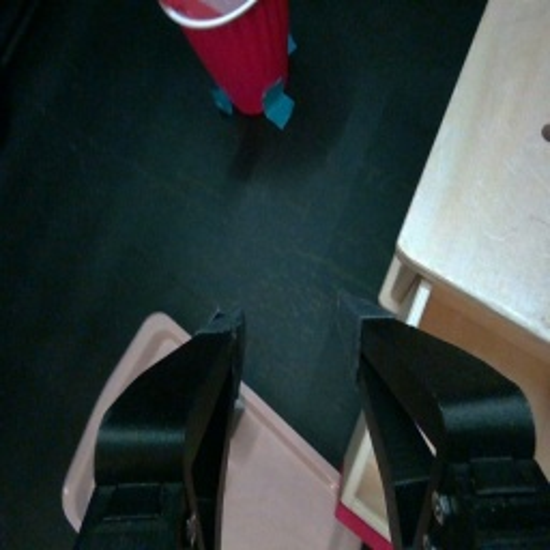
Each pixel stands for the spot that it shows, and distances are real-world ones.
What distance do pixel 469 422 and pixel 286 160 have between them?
0.880 feet

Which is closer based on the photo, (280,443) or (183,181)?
(280,443)

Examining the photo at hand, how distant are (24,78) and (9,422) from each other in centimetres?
30.7

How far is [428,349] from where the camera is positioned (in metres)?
0.094

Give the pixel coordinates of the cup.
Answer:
(233,39)

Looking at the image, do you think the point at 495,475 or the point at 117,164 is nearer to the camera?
the point at 495,475

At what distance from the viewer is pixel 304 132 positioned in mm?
319

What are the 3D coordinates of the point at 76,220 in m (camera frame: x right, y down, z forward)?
(-0.211, -0.042, 0.352)

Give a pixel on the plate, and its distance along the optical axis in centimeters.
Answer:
(273, 484), 25.8 centimeters

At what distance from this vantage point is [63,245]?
348mm

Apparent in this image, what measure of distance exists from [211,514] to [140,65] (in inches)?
15.22

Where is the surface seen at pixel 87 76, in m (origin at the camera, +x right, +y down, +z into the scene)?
(-0.223, -0.174, 0.392)

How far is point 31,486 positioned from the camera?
0.979ft

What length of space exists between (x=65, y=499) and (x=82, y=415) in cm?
5.1

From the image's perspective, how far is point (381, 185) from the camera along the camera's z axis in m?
0.292

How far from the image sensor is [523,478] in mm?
69

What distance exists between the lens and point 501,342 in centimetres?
24.4

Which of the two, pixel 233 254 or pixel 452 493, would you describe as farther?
pixel 233 254

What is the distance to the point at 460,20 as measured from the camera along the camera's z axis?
1.020 ft
